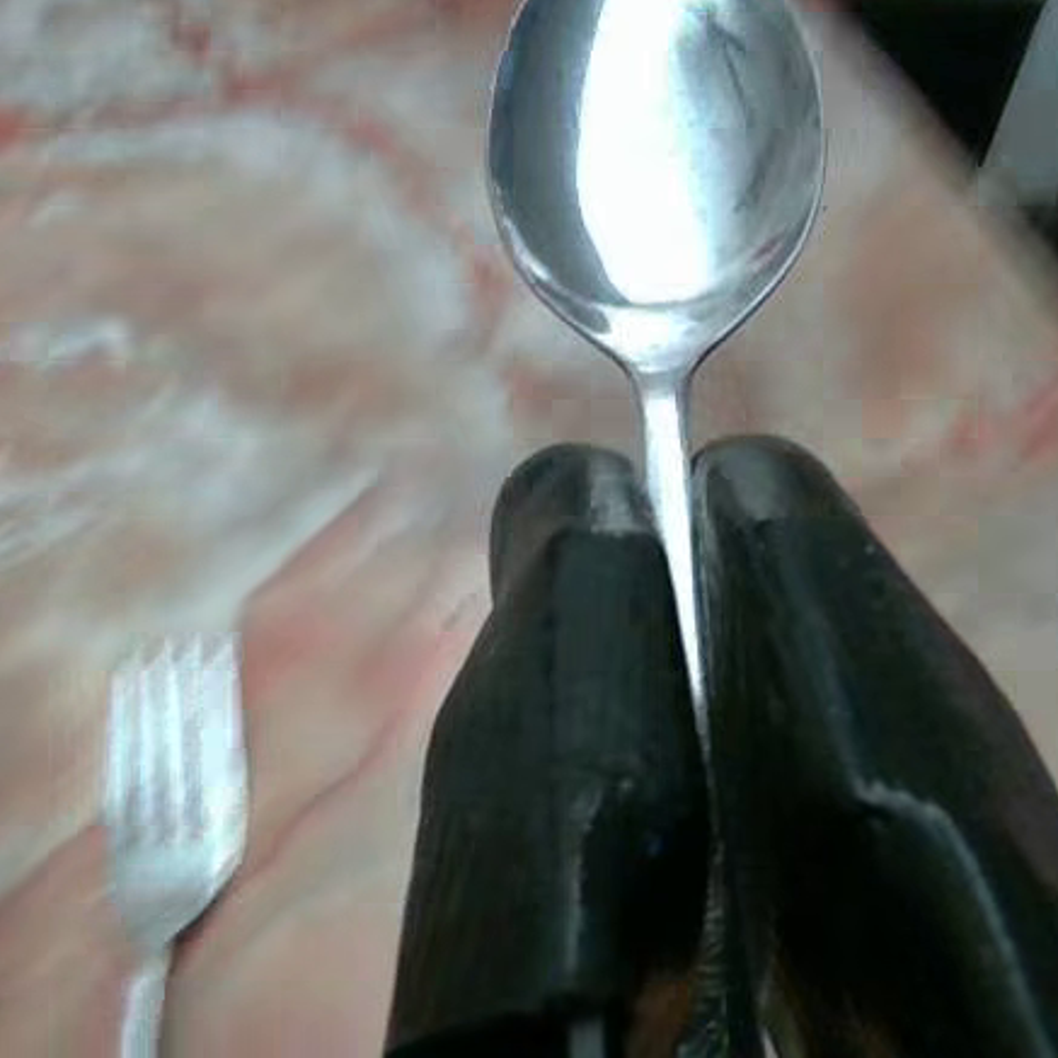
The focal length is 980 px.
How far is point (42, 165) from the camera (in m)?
0.385
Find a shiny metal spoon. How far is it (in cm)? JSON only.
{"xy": [654, 151], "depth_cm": 11.6}
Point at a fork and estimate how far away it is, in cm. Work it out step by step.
Location: (177, 778)
Endpoints: (110, 846), (243, 846)
Size in the image = 243 - 110 = 133 px
Actual size ≈ 2.5 cm
Distance = focal length · actual size / size in the image = 980 · 2.5 / 133 = 18.4 cm
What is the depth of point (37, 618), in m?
0.224
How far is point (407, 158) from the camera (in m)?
0.385
